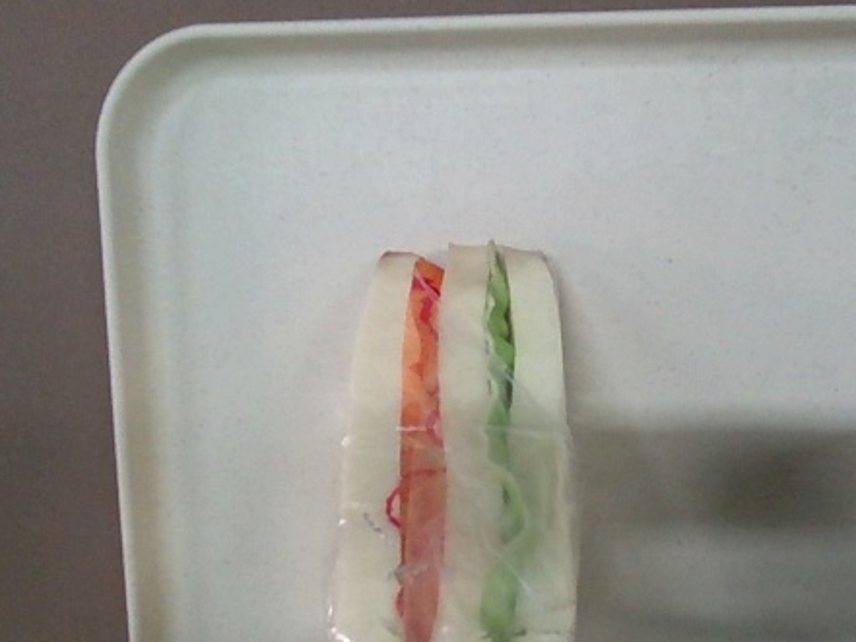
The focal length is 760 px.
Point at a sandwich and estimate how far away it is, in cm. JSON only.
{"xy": [453, 594], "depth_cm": 12.3}
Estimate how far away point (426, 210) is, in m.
0.207
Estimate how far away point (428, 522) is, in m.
0.128
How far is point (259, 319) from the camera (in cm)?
21.7
